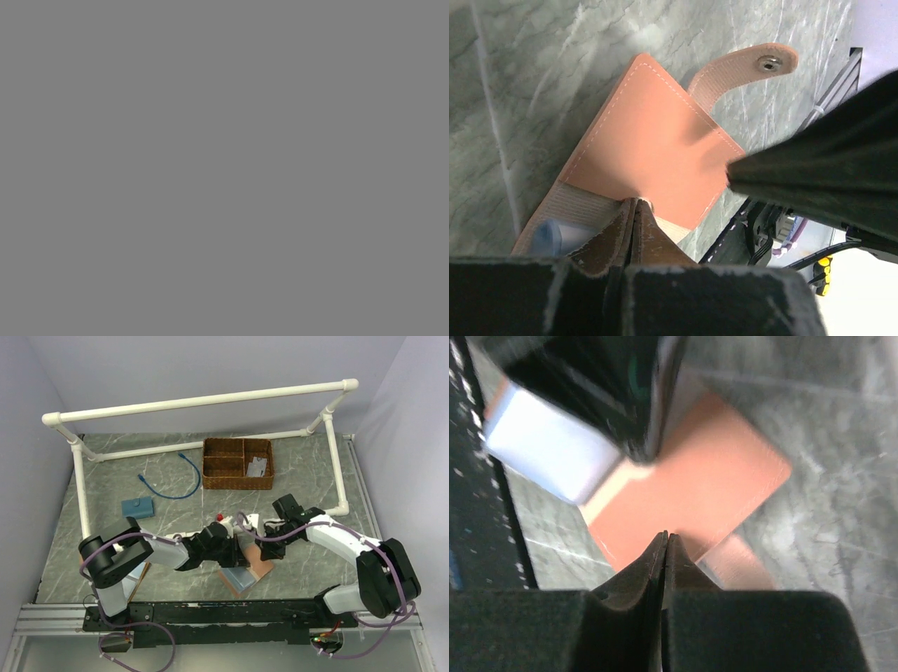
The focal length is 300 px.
To be level with the snap strap at (x=746, y=65), the gripper must still advance 1.9 in.
Relative to my fingers, the snap strap at (x=746, y=65) is on my right.
